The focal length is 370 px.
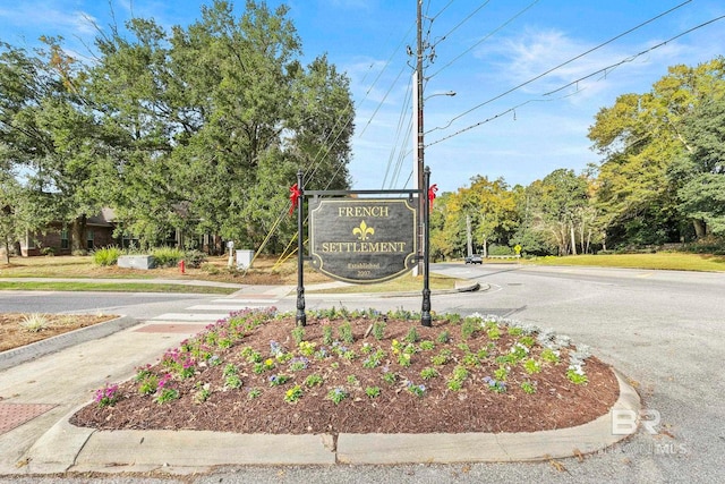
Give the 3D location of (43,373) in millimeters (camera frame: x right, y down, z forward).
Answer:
(-4023, 1658, 4605)

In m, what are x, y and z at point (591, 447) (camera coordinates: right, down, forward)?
(1.73, 1.54, 2.75)

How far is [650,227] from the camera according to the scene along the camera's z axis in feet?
144

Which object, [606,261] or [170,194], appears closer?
[170,194]

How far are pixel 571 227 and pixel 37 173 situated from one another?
179 ft

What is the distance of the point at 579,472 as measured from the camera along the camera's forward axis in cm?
249

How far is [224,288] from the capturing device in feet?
46.3

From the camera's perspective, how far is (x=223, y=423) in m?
2.88

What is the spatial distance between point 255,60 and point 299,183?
2111 cm

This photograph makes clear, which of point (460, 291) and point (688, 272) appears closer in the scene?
point (460, 291)

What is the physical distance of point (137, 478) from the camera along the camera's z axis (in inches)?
96.4

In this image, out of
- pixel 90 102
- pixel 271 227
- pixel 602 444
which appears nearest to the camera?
pixel 602 444

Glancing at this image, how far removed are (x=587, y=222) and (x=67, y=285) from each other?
162 ft

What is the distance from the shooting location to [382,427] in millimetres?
2807

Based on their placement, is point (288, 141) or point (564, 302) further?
point (288, 141)

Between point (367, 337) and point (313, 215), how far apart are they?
5.94ft

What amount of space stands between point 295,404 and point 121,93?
26682 millimetres

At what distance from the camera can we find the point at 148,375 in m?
3.64

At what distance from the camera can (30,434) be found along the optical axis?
3062 millimetres

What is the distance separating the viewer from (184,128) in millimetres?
25281

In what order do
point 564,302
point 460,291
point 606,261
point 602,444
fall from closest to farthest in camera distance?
1. point 602,444
2. point 564,302
3. point 460,291
4. point 606,261

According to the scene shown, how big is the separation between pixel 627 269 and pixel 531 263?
34.1 ft

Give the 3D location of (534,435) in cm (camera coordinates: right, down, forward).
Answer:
(129, 146, 275)
